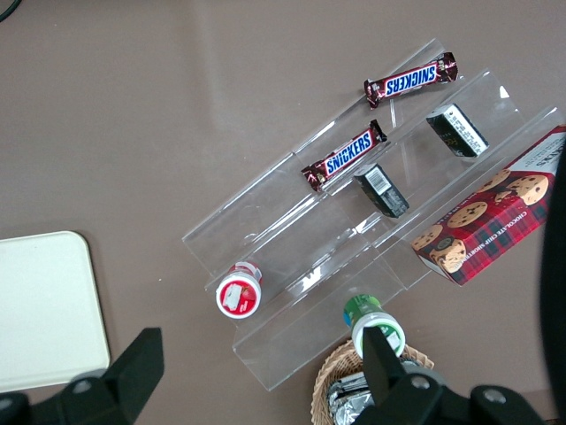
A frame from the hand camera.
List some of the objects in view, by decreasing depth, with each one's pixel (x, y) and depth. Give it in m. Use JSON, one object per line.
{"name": "wicker basket", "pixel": [344, 361], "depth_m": 0.600}
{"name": "clear acrylic display stand", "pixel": [313, 251], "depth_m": 0.591}
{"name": "silver foil package", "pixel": [347, 397], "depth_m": 0.551}
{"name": "chocolate candy bar", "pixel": [443, 68], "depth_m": 0.512}
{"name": "chocolate candy bar", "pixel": [320, 172], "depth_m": 0.498}
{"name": "chocolate candy bar", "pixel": [372, 179], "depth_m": 0.430}
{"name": "chocolate candy bar", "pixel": [449, 122], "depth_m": 0.420}
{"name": "red cookie box", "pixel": [509, 206], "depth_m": 0.369}

